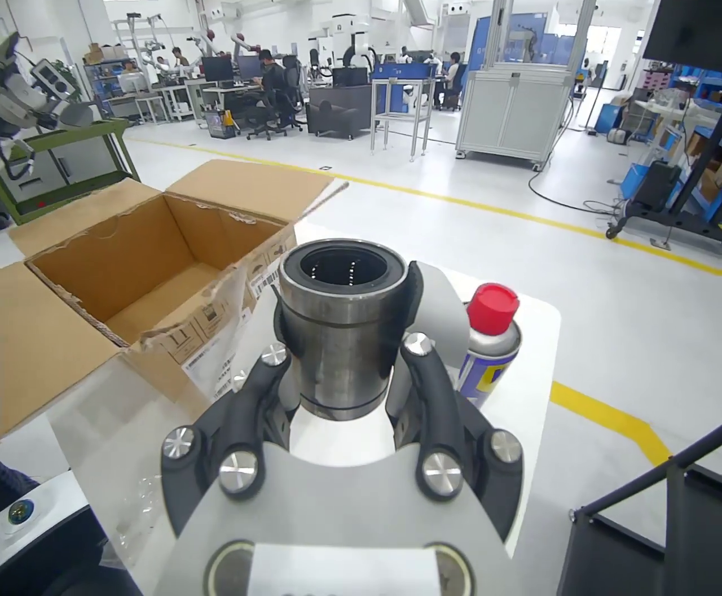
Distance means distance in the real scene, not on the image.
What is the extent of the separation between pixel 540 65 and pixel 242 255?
3.45m

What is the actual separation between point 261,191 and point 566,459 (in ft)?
3.68

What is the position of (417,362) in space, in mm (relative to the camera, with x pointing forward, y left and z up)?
(79, -21, -22)

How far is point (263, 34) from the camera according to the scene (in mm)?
5498

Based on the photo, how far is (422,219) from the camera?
6.658 feet

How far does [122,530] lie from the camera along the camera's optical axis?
0.843ft

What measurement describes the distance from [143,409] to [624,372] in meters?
1.52

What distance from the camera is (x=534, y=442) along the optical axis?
0.29 metres

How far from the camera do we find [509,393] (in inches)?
13.29

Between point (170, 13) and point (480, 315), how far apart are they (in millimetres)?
8017

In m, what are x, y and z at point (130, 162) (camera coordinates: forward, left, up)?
(1.508, 1.237, 0.731)

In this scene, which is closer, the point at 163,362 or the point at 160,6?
the point at 163,362

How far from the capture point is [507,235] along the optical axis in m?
1.80

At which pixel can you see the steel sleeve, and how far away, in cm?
(339, 338), 9.7 cm

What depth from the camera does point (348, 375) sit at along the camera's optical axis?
0.348ft

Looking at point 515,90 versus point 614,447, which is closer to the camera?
point 614,447

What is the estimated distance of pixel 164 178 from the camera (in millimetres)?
2894

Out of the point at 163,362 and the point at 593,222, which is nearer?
the point at 163,362
